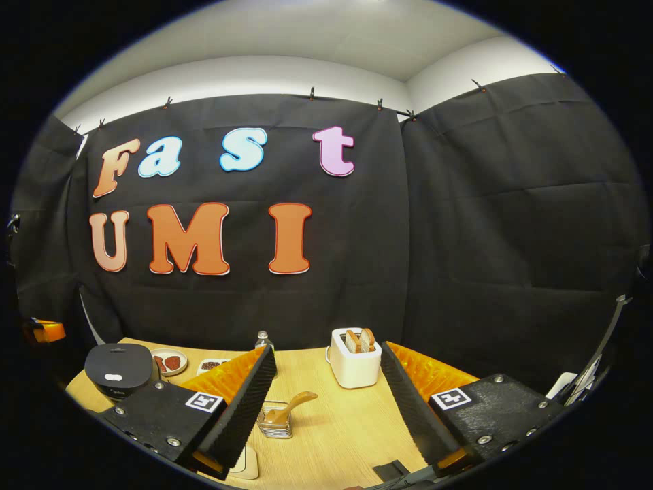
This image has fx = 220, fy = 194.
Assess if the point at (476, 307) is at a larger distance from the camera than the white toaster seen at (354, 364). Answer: Yes.
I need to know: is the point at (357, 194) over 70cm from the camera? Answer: Yes.
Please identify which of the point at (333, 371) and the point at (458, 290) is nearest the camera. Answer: The point at (333, 371).
